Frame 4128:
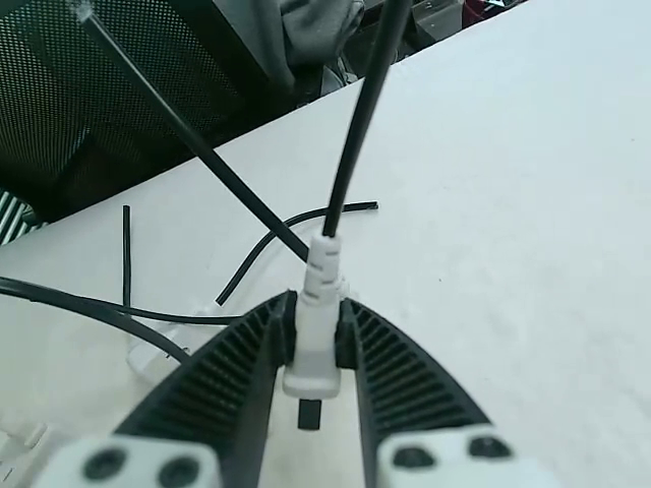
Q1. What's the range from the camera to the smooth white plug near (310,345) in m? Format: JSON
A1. {"result_m": 0.123}

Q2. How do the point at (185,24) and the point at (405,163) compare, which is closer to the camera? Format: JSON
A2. {"result": "point at (405,163)"}

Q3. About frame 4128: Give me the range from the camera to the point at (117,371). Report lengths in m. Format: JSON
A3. {"result_m": 0.285}

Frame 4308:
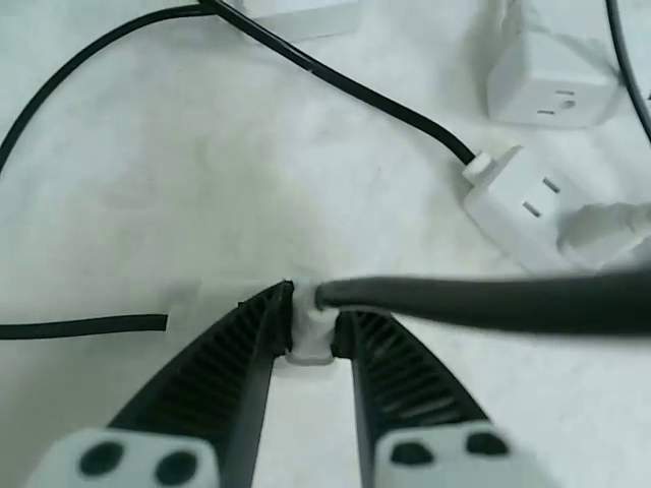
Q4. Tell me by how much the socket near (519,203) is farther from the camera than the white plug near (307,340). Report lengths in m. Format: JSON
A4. {"result_m": 0.031}

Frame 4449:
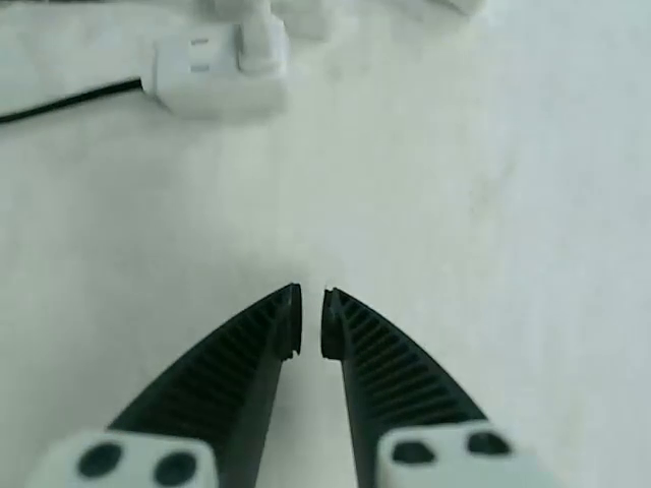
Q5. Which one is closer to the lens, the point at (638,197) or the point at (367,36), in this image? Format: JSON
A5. {"result": "point at (638,197)"}

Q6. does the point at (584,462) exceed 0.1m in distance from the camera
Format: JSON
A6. {"result": true}

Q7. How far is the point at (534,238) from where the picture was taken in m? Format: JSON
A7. {"result_m": 0.152}

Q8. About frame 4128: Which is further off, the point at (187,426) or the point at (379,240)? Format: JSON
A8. {"result": "point at (379,240)"}

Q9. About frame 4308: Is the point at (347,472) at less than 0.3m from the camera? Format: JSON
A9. {"result": true}

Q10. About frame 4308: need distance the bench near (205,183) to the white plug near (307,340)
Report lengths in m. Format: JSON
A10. {"result_m": 0.075}

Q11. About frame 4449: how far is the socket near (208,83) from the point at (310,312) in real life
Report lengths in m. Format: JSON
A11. {"result_m": 0.089}

